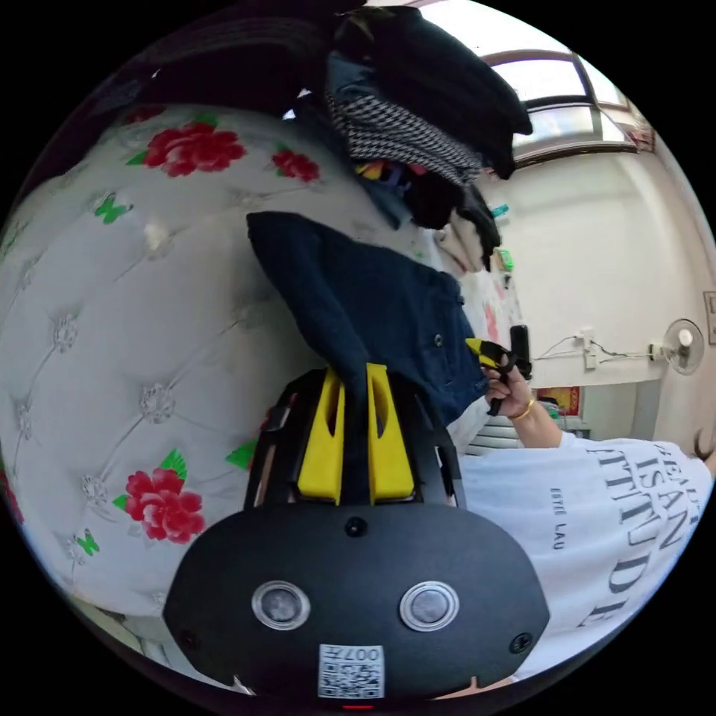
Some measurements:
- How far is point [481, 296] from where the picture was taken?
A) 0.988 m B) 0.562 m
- A
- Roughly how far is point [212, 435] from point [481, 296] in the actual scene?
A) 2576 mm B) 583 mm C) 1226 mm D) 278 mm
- C
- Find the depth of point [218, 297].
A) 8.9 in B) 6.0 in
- A
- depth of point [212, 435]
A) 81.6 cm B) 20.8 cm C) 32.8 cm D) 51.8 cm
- B
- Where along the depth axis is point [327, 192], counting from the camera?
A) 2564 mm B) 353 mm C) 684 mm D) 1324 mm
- B
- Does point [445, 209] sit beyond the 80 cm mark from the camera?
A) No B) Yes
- A
